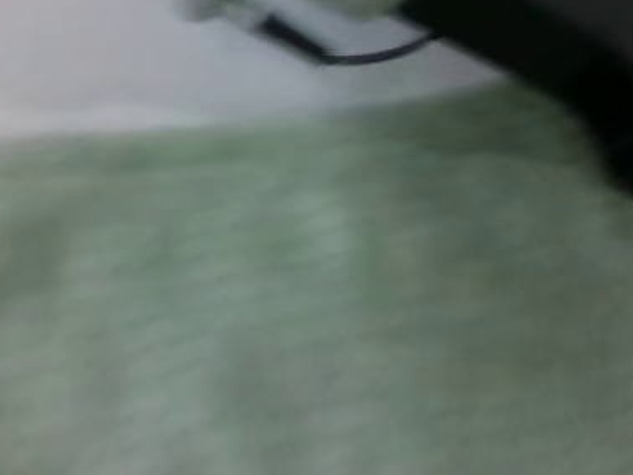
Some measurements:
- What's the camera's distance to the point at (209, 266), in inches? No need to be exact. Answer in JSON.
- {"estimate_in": 12}
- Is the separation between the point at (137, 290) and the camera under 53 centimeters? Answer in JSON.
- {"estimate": true}
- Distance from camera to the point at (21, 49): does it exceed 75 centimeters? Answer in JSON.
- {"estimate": false}
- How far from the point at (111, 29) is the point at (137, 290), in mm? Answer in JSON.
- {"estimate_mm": 91}
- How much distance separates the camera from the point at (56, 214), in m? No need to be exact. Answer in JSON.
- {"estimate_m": 0.30}
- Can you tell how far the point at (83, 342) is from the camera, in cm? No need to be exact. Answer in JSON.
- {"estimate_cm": 29}
